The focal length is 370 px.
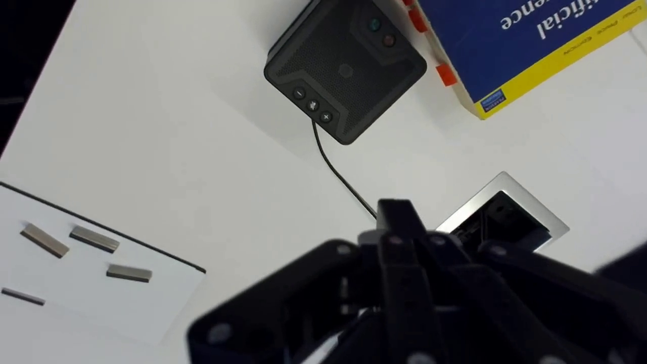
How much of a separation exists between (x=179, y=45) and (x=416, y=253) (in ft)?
1.26

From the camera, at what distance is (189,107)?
443 millimetres

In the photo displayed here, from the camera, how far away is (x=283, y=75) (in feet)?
1.18

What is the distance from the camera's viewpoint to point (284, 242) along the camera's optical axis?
55.1cm

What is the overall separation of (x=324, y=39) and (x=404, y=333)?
31.4cm

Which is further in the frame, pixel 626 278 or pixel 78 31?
pixel 626 278

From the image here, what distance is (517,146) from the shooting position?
1.593ft

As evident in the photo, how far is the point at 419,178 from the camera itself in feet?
1.66

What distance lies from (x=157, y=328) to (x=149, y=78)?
0.42 m

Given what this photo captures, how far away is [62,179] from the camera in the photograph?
48.0 centimetres

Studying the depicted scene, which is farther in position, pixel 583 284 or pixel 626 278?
pixel 626 278

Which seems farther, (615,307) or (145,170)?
(145,170)

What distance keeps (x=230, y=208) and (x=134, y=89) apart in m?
0.19

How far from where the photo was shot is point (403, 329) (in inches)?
3.08

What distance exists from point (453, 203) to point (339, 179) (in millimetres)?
168

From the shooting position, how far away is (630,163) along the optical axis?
0.50 metres

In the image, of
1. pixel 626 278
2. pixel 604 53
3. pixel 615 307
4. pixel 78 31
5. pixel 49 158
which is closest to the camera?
pixel 615 307

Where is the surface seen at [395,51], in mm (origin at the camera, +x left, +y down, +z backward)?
(-65, -125, -352)

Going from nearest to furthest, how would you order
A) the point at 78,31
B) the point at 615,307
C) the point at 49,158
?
the point at 615,307 → the point at 78,31 → the point at 49,158

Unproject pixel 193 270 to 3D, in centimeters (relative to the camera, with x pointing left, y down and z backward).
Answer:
(20.0, 13.2, -56.1)

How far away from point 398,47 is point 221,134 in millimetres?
238

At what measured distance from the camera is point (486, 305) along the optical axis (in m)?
0.09

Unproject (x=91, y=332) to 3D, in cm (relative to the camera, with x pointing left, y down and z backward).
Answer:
(39.2, 24.9, -62.1)
